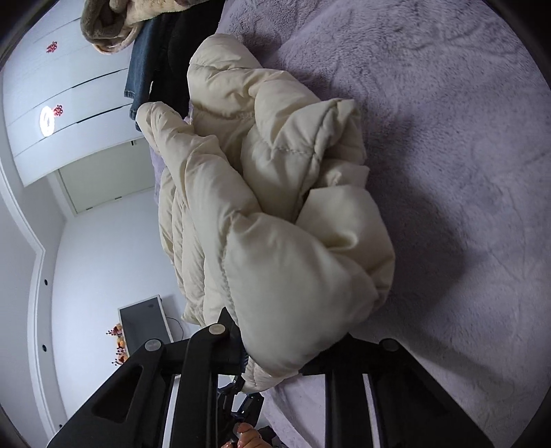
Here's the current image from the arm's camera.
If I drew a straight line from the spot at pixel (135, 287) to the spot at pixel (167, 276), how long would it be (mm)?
296 mm.
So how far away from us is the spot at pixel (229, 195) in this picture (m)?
0.075 m.
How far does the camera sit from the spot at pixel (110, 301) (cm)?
127.5 cm.
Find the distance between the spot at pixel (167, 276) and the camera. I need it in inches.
61.4 in.
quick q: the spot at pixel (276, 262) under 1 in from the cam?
No.
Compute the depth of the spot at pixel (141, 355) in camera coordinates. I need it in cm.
6.1 cm.
